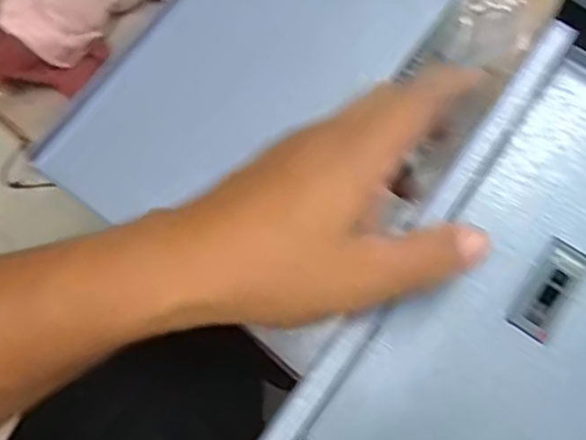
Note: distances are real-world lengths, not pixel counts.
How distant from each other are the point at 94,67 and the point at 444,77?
0.265 metres

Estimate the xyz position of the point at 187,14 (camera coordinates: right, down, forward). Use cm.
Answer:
(-7.3, -14.4, 47.7)

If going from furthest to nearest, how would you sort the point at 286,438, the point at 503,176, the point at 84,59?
the point at 84,59 > the point at 503,176 > the point at 286,438

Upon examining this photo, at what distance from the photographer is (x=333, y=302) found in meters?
0.286

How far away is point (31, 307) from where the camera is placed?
0.280 metres

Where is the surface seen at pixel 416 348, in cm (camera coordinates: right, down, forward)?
(6.1, 6.3, 32.4)

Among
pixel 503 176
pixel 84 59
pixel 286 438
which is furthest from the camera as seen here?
pixel 84 59

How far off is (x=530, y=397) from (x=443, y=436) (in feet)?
0.155

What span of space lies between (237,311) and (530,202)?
16.3cm

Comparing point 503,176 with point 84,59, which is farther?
point 84,59

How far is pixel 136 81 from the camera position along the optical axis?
1.550 feet

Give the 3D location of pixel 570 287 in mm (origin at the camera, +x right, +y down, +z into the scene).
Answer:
(141, 35, 331)

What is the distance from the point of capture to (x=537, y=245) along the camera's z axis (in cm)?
33.6

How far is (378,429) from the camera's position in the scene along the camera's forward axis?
31.4 cm

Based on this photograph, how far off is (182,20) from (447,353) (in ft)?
0.973

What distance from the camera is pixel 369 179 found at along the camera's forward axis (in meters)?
0.288

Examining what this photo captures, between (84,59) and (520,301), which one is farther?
(84,59)

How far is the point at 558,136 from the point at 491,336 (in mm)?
112

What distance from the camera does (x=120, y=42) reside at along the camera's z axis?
18.26 inches

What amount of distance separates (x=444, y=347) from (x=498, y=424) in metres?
0.044

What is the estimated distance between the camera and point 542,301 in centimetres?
32.7

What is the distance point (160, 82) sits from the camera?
48.3 cm
